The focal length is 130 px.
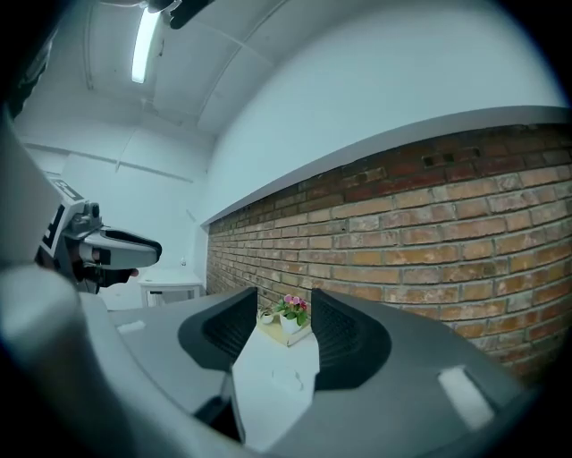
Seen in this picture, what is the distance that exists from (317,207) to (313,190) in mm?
86

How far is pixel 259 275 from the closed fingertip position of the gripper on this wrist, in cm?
77.0

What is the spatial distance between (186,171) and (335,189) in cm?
231.8

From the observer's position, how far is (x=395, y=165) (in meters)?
0.37

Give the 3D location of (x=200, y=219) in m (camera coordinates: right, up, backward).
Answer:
(-1.238, 0.061, -1.751)

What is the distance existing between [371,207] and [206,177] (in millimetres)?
2340

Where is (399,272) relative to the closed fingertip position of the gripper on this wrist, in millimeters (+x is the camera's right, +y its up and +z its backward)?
(349, -94, -218)

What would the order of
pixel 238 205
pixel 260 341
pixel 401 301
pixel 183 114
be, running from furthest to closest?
pixel 183 114 → pixel 238 205 → pixel 260 341 → pixel 401 301

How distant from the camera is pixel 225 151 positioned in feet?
4.51

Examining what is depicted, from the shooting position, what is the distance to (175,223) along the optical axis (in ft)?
5.30

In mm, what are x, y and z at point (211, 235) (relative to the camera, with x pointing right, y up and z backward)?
(-1062, -167, -1756)

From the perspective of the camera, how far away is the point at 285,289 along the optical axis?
64.0 cm

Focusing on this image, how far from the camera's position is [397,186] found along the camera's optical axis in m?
0.36

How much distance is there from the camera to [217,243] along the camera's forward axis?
1494mm

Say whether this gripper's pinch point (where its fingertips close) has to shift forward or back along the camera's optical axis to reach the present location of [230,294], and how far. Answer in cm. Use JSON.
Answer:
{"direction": "back", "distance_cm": 3.0}

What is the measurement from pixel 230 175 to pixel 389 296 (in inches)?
49.99

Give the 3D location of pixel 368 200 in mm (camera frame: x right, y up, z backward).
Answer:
(289, 81, -431)

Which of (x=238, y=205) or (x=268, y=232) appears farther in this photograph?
(x=238, y=205)

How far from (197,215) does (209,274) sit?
90.3 cm

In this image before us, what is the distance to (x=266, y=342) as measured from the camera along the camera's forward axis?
41.3 cm

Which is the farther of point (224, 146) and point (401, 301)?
point (224, 146)

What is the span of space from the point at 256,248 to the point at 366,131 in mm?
838

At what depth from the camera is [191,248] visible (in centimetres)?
170.9

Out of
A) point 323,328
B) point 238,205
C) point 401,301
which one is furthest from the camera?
point 238,205

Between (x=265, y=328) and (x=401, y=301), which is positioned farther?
(x=265, y=328)

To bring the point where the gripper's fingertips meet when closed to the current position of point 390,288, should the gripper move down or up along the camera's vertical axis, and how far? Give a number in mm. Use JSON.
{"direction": "down", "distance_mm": 148}

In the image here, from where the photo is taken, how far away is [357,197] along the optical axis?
46.3 cm
